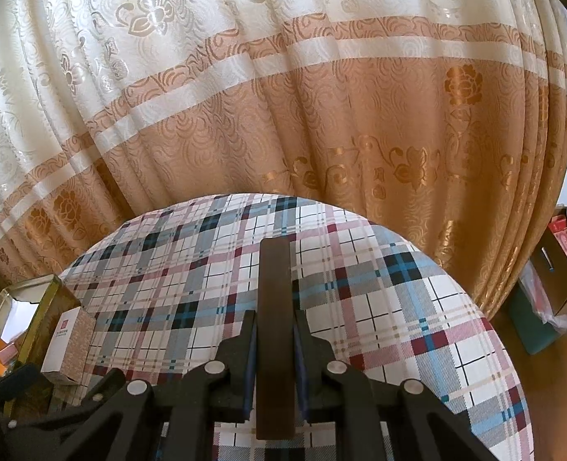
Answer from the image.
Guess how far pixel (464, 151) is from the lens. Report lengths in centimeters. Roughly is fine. 38 centimeters
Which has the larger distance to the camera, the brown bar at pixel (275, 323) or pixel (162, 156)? pixel (162, 156)
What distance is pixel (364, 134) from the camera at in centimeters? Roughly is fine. 37 centimeters
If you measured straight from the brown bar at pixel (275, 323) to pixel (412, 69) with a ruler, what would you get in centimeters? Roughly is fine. 38 centimeters
